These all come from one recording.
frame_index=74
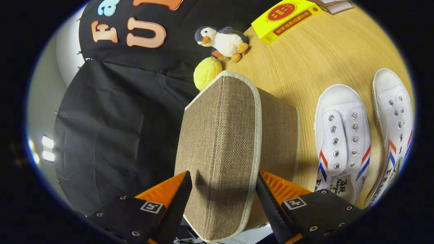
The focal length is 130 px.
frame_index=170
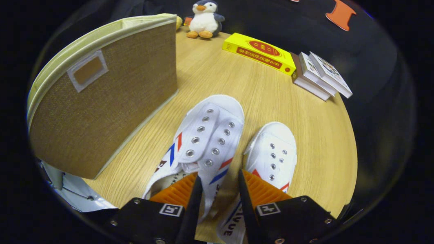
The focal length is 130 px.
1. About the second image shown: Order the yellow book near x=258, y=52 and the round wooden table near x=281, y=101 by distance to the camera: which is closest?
The round wooden table, it seems.
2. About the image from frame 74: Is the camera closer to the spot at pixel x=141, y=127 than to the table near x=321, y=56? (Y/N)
N.
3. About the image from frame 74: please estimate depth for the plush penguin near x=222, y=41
17.0 inches or so.
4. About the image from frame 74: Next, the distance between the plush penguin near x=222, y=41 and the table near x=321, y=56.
It's about 14.8 inches.
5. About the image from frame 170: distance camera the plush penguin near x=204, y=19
The camera is 14.7 inches from the plush penguin near x=204, y=19.
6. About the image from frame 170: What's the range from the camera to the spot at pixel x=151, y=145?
Approximately 7.9 inches.
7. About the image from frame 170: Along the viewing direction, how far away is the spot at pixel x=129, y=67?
Depth: 4.8 inches.
